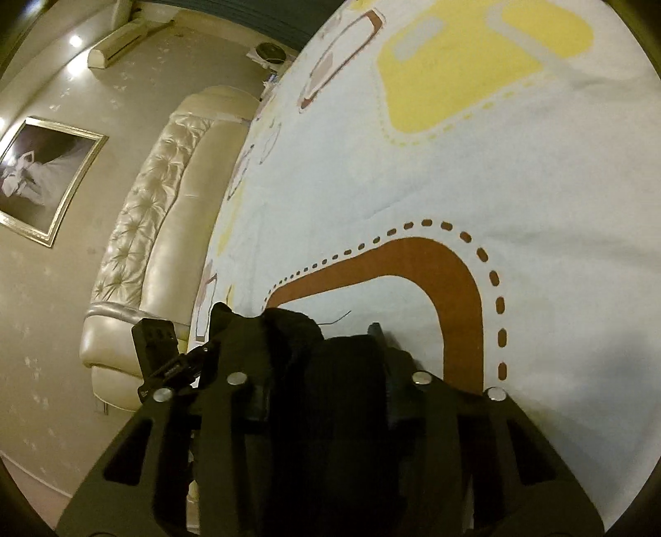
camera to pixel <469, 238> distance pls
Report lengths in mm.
Roughly 96 millimetres.
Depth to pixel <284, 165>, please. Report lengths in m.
Roughly 0.380 metres.
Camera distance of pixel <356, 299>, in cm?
Roughly 14.9 centimetres.
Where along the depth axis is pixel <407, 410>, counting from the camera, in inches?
Roughly 2.5 inches.
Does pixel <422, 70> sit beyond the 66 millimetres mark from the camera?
Yes.
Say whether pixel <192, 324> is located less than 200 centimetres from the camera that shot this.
Yes.
